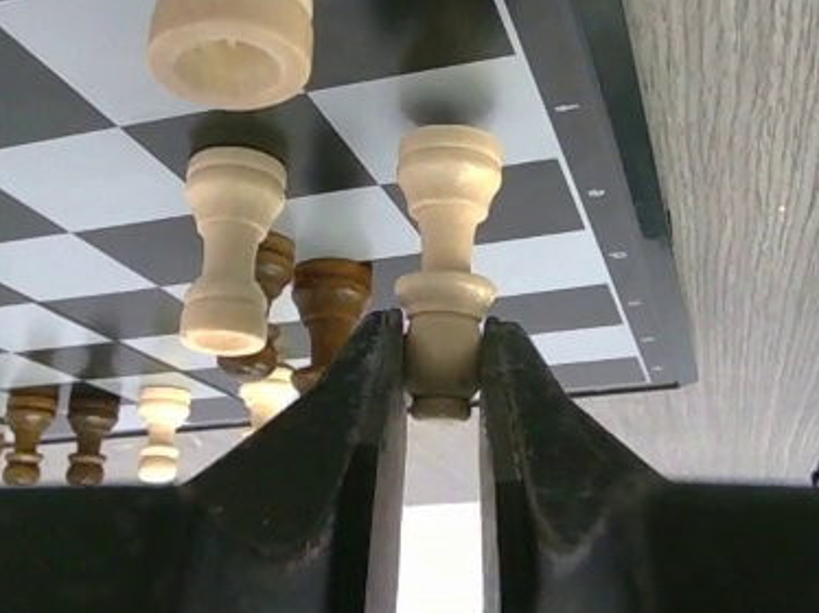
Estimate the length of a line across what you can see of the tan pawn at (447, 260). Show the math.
True size ≈ 4.3 cm
Endpoints: (445, 419), (450, 126)
Apparent size = √((450 − 445)² + (419 − 126)²) = 293 px
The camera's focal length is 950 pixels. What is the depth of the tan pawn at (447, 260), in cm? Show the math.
Depth = focal length × true size ÷ apparent size = 950 × 4.3 ÷ 293 = 13.9 cm
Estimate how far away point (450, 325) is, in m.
0.13
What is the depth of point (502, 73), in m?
0.14
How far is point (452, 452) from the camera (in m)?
0.48
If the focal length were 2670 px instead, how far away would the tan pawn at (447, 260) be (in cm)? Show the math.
Depth = focal length × true size ÷ apparent size = 2670 × 4.3 ÷ 293 = 39.2 cm
